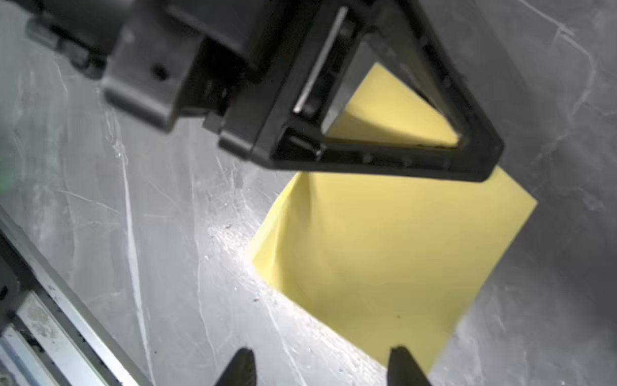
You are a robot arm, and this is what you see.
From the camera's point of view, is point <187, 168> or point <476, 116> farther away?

point <187, 168>

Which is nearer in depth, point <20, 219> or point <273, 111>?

point <273, 111>

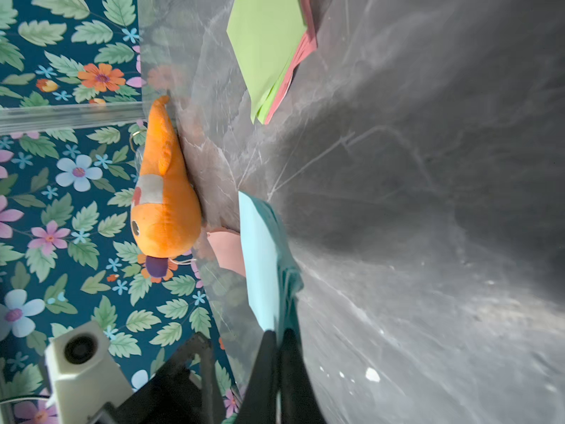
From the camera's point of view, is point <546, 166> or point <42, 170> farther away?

point <42, 170>

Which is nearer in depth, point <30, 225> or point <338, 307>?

point <338, 307>

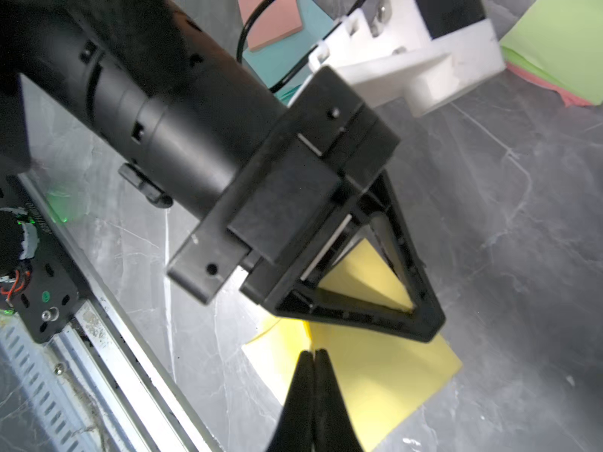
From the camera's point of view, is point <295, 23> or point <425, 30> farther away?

point <295, 23>

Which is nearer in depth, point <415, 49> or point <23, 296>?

point <415, 49>

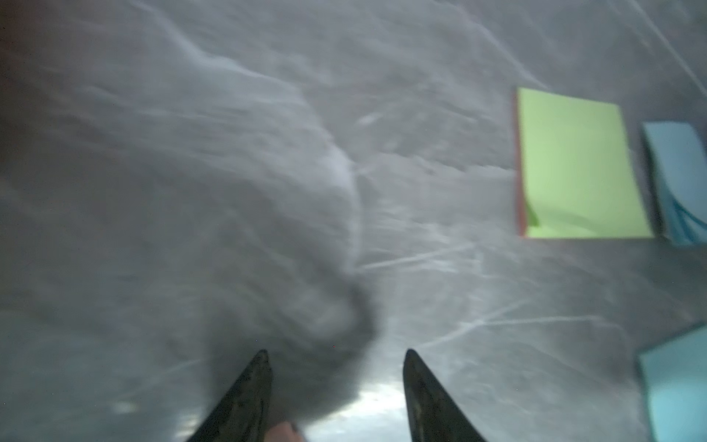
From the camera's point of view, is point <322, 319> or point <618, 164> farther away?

point <618, 164>

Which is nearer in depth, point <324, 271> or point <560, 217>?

point <324, 271>

